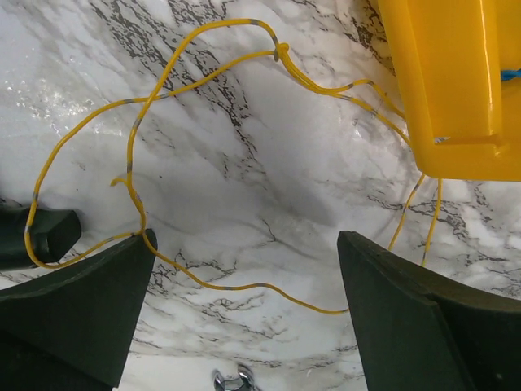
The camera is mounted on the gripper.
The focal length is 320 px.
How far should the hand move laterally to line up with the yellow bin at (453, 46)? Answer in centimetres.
right by 6.1 centimetres

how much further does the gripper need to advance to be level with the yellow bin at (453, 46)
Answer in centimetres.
1.1 centimetres

